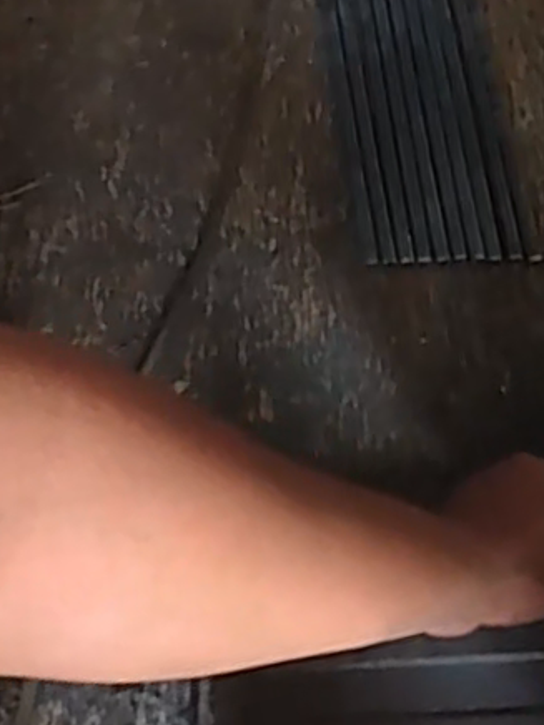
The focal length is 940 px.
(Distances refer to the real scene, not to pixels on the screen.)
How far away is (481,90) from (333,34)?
0.128m

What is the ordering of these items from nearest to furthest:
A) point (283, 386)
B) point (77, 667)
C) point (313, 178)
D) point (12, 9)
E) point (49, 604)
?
1. point (49, 604)
2. point (77, 667)
3. point (283, 386)
4. point (313, 178)
5. point (12, 9)

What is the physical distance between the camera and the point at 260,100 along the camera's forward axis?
0.723 m

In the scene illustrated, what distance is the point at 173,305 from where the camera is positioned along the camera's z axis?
65.7 centimetres

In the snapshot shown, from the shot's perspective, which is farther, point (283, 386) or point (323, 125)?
point (323, 125)

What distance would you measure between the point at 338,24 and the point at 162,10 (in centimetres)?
14.7

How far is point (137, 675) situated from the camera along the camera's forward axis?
313 mm

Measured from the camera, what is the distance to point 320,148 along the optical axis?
699 mm

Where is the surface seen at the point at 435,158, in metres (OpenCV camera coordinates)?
(0.120, -0.150, 0.683)

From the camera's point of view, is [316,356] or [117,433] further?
[316,356]

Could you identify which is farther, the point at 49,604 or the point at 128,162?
the point at 128,162

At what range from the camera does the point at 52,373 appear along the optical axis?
0.270 meters

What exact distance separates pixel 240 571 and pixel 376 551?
0.224 feet

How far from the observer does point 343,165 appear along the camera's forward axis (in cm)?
68.6

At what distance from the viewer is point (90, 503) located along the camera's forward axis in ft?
0.881

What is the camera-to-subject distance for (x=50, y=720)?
0.538 metres

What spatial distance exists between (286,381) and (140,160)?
0.214 m

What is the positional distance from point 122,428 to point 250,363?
13.96 inches

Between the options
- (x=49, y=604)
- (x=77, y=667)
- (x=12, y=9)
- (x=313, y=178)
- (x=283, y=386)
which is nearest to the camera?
(x=49, y=604)

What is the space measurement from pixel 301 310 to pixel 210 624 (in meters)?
0.358

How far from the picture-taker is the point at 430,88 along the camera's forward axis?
71.3 centimetres

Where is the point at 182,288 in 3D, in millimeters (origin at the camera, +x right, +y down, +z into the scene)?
(-63, -52, 662)

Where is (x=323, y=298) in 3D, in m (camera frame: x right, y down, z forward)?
(0.035, -0.044, 0.644)
